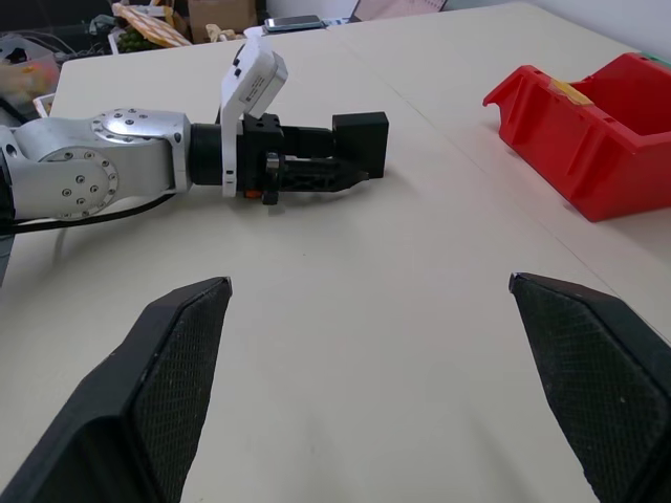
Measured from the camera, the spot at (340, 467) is 20.2 cm away.
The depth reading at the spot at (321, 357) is 24.4 cm.
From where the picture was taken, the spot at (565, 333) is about 8.0 cm away.
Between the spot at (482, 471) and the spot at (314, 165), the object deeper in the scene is the spot at (314, 165).
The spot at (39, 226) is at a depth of 27.9 cm.
